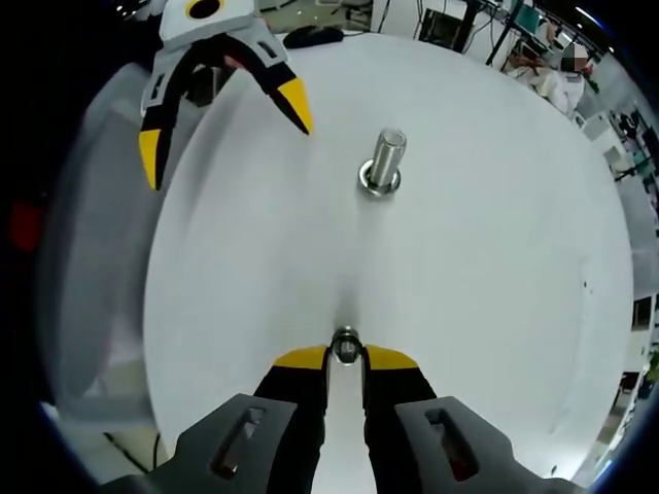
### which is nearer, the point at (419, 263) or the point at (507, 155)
the point at (419, 263)

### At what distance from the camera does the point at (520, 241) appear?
173 mm

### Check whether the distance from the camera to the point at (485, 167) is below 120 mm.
no

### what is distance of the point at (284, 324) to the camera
160 mm

